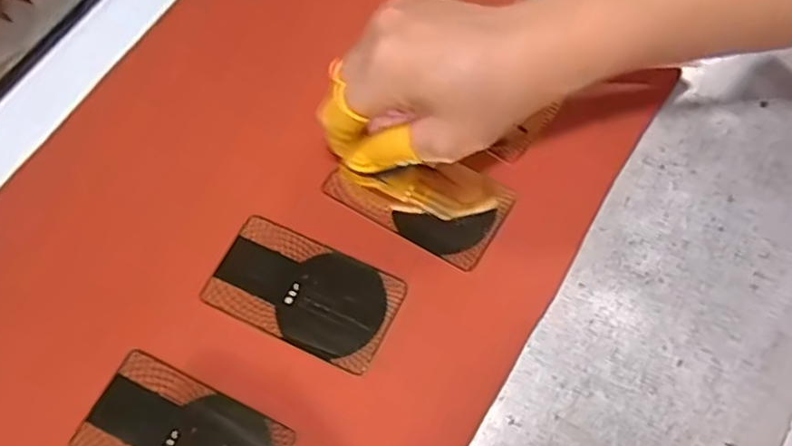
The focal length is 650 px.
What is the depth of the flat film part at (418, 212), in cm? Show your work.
Opposite edges: (335, 167), (486, 250)
Real size ≈ 8.4 cm
Apparent size = √((486 − 335)² + (250 − 167)²) = 172 px
Depth = focal length × real size ÷ apparent size = 650 × 8.4 ÷ 172 = 31.7 cm
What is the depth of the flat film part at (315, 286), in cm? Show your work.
Opposite edges: (223, 256), (385, 333)
Real size ≈ 8.3 cm
Apparent size = √((385 − 223)² + (333 − 256)²) = 179 px
Depth = focal length × real size ÷ apparent size = 650 × 8.3 ÷ 179 = 30.1 cm
